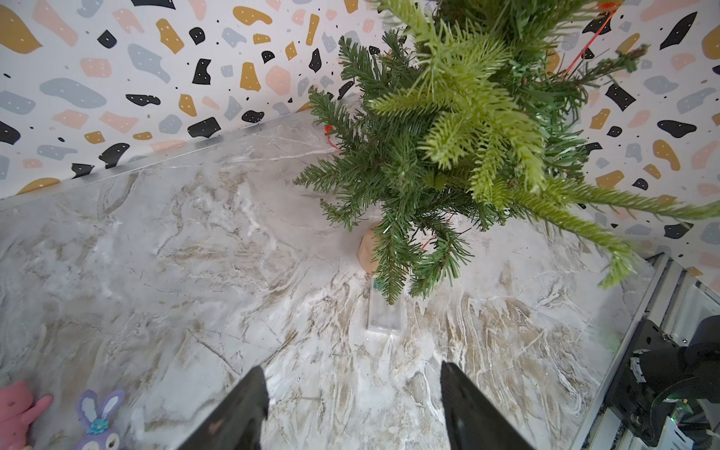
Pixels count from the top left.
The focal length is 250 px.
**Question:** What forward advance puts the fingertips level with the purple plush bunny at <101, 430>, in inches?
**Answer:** Estimated 3.2 in.

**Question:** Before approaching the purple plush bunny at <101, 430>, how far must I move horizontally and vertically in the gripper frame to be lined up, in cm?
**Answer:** It's 25.5 cm left and 18.9 cm down in the gripper's frame.

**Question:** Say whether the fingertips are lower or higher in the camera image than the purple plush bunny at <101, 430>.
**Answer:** In the camera image, the fingertips appear higher than the purple plush bunny at <101, 430>.

